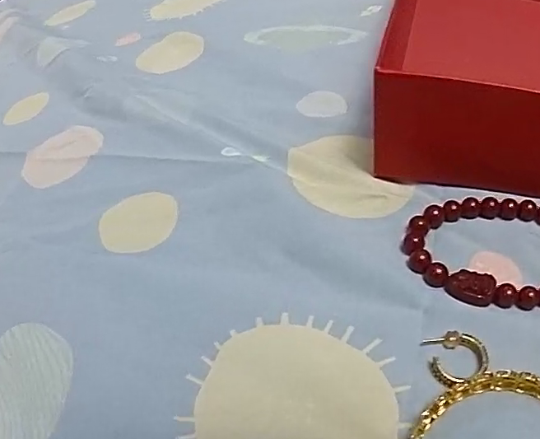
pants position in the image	no pants visible
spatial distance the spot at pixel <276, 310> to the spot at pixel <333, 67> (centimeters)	15.4
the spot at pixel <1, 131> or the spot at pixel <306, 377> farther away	spot at pixel <1, 131>
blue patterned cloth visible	yes
